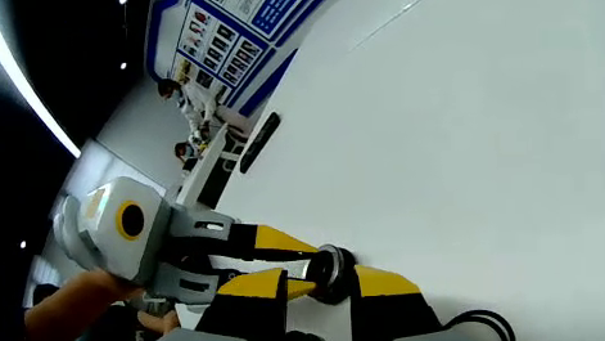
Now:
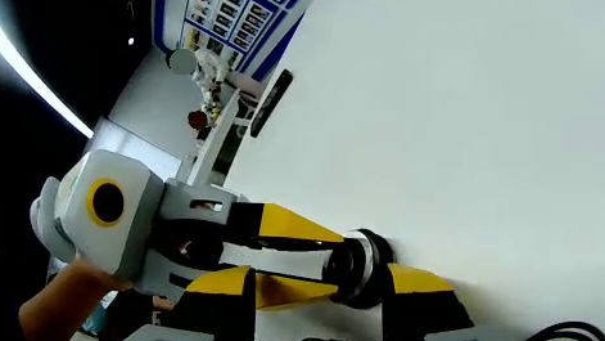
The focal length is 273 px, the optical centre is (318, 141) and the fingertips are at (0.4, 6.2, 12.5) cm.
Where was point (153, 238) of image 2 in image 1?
[162, 252]
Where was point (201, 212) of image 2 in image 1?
[204, 231]
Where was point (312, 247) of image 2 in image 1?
[293, 257]
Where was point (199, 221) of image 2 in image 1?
[204, 238]
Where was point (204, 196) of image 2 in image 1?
[207, 218]
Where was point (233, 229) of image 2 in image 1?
[232, 244]
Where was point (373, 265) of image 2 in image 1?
[339, 271]
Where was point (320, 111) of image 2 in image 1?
[304, 153]
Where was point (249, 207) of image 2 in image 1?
[246, 227]
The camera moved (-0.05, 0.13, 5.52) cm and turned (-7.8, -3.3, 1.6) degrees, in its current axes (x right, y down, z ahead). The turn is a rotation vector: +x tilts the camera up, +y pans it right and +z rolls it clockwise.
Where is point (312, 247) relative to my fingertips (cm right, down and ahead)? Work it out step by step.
Match in image 1: (293, 257)
Lens distortion: too large to triangulate
Estimated depth: about 14.3 cm
Right of the camera: about -0.3 cm
Down from the camera: about 5.9 cm
From the fingertips = (right, down, depth) - fingertips = (-0.3, 5.9, 14.3) - (0.4, 6.2, 12.5) = (-0.7, -0.3, 1.8) cm
Between the fingers? no
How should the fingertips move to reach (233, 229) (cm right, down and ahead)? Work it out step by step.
Match in image 1: (232, 244)
Lens distortion: too large to triangulate
Estimated depth: about 14.7 cm
Right of the camera: about -5.0 cm
Down from the camera: about 5.1 cm
From the fingertips = (right, down, depth) - fingertips = (-5.0, 5.1, 14.7) - (0.4, 6.2, 12.5) = (-5.4, -1.1, 2.2) cm
Between the fingers? no
